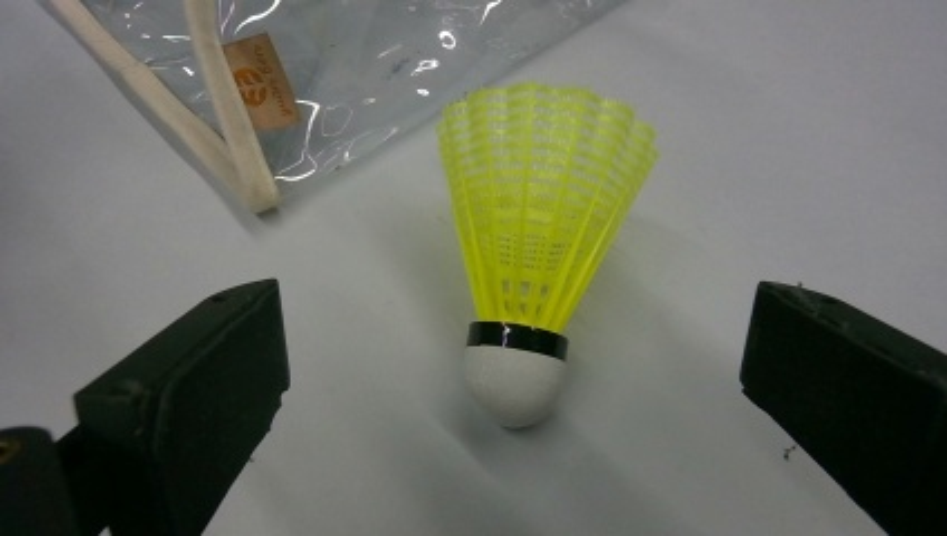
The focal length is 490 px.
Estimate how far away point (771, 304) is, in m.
0.085
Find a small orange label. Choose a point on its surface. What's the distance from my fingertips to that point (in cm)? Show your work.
Where the fingertips would meet: at (511, 295), depth ≈ 11.2 cm
Small orange label: at (246, 70), depth ≈ 16.5 cm
Forward = object depth - fingertip depth = 16.5 - 11.2 = 5.3 cm
Right of the fingertips ≈ -8.6 cm
Down from the fingertips ≈ -7.4 cm
Total distance = √(forward² + right² + down²) = √(5.3² + (-8.6)² + (-7.4)²) = 12.5 cm
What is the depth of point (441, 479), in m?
0.126
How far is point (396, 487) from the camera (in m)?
0.125
